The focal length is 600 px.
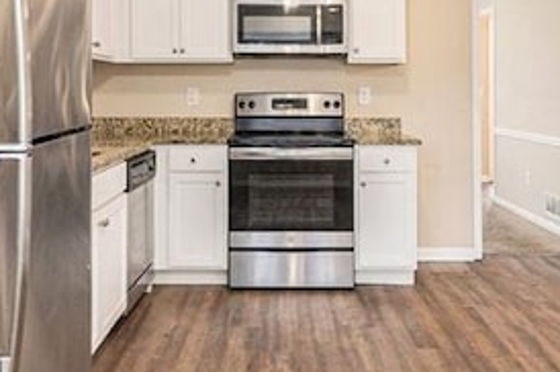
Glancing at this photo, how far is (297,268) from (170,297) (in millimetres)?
795

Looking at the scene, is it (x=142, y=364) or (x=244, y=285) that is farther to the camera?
(x=244, y=285)

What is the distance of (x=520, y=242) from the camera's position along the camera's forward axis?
5.06 meters

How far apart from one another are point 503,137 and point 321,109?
9.87 feet

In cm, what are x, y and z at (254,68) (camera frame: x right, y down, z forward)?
(-19, -86, 423)

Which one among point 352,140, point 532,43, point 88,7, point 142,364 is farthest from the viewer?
point 532,43

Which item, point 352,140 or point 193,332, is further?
point 352,140

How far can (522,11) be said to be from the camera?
5607mm

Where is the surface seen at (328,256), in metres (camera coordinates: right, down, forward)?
(0.30, 0.41, 3.87)

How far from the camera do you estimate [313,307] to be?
143 inches

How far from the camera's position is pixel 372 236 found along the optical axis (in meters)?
3.93

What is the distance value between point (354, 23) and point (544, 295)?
2.06m

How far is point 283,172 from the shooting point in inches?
149

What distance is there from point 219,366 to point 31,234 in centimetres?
172

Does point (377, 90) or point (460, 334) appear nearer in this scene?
point (460, 334)

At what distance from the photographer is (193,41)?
3.97 m

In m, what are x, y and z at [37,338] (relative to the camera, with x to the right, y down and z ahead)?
(-0.55, 0.33, 1.42)

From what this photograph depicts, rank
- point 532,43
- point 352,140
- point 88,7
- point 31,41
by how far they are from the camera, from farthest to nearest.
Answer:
point 532,43, point 352,140, point 88,7, point 31,41

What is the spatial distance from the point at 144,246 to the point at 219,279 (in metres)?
0.58

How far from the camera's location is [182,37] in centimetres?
397

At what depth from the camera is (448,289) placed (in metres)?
3.93

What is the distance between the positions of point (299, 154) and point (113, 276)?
1319 mm

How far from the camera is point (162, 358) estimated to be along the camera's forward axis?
296cm
